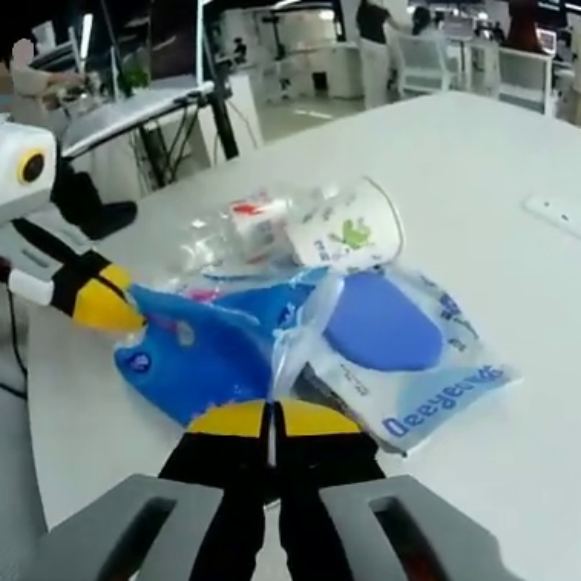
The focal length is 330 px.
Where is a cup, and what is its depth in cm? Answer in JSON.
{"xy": [354, 232], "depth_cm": 23.1}
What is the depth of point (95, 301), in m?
0.187
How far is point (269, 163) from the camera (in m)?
0.532
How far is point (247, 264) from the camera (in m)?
0.317
